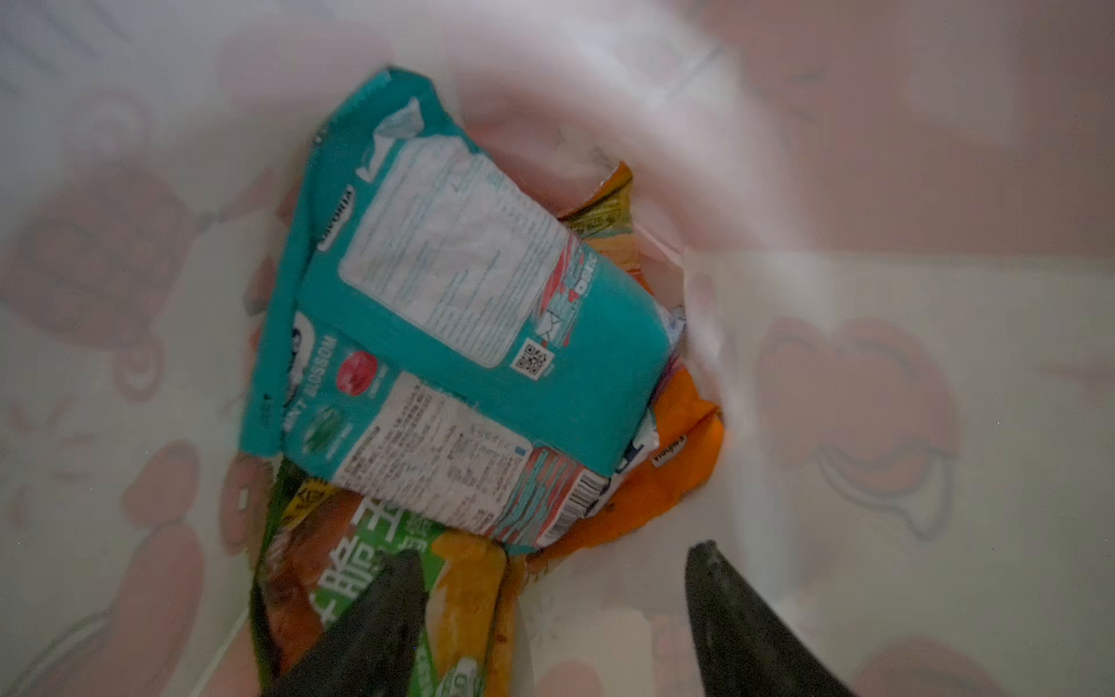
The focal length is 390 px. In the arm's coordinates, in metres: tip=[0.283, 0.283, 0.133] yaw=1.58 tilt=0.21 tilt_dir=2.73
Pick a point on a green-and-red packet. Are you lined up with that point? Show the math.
Green-and-red packet: pixel (355, 530)
Where the gripper would land: (539, 437)
Error right in the picture ≈ -0.065 m
Error up in the picture ≈ -0.021 m
Picture right, in the arm's axes = (cos(yaw), sin(yaw)) = (cos(1.58), sin(1.58)) = (-0.009, 1.000)
Picture up, in the arm's axes = (-sin(yaw), cos(yaw)) = (-1.000, -0.009)
Move = error right × picture right + error up × picture up = -0.065 × (-0.009, 1.000) + (-0.021) × (-1.000, -0.009) = (0.022, -0.065) m
New position = tip + move = (0.283, 0.283) + (0.022, -0.065) = (0.305, 0.218) m
Length of the move = √(0.022² + (-0.065)²) = 0.069 m
Lined up (within 0.02 m)? 0.069 ≥ 0.02, so no
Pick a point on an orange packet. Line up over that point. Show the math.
Orange packet: pixel (675, 471)
Where the gripper would land: (539, 437)
Error right in the picture ≈ 0.056 m
Error up in the picture ≈ -0.017 m
Picture right, in the arm's axes = (cos(yaw), sin(yaw)) = (cos(1.58), sin(1.58)) = (-0.009, 1.000)
Picture up, in the arm's axes = (-sin(yaw), cos(yaw)) = (-1.000, -0.009)
Move = error right × picture right + error up × picture up = 0.056 × (-0.009, 1.000) + (-0.017) × (-1.000, -0.009) = (0.016, 0.056) m
New position = tip + move = (0.283, 0.283) + (0.016, 0.056) = (0.299, 0.339) m
Length of the move = √(0.016² + 0.056²) = 0.058 m
Already lined up (within 0.02 m)? 0.058 ≥ 0.02, so no
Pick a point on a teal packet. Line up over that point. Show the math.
Teal packet: pixel (471, 326)
Where the gripper would land: (539, 437)
Error right in the picture ≈ -0.023 m
Error up in the picture ≈ 0.043 m
Picture right, in the arm's axes = (cos(yaw), sin(yaw)) = (cos(1.58), sin(1.58)) = (-0.009, 1.000)
Picture up, in the arm's axes = (-sin(yaw), cos(yaw)) = (-1.000, -0.009)
Move = error right × picture right + error up × picture up = -0.023 × (-0.009, 1.000) + 0.043 × (-1.000, -0.009) = (-0.043, -0.023) m
New position = tip + move = (0.283, 0.283) + (-0.043, -0.023) = (0.240, 0.260) m
Length of the move = √((-0.043)² + (-0.023)²) = 0.049 m
Already lined up (within 0.02 m)? 0.049 ≥ 0.02, so no
